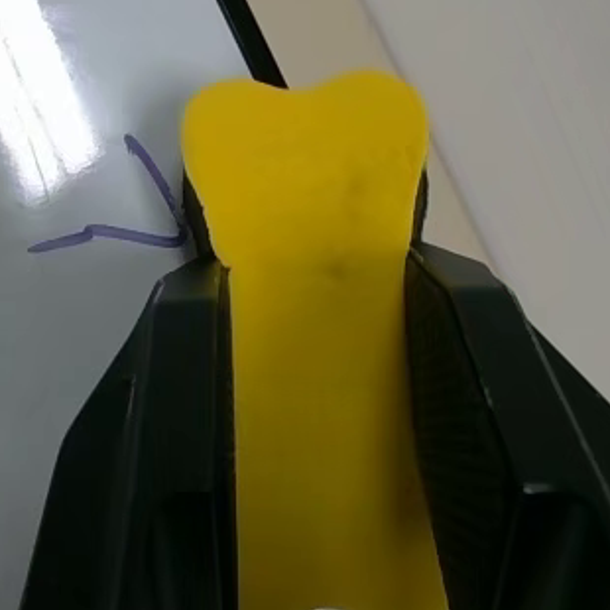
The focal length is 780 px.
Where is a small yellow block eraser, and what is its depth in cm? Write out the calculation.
Position in the image: (311, 327)
Edge pixels: (303, 87), (322, 606)
Size in pixels = sqrt((322 - 303)^2 + (606 - 87)^2) = 519 px
True size: about 6.3 cm
Depth = focal length * true size / size in pixels = 780 * 6.3 / 519 = 9.5 cm
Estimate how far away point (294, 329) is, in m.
0.093
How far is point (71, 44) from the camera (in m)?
0.115
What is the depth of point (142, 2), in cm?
11.7
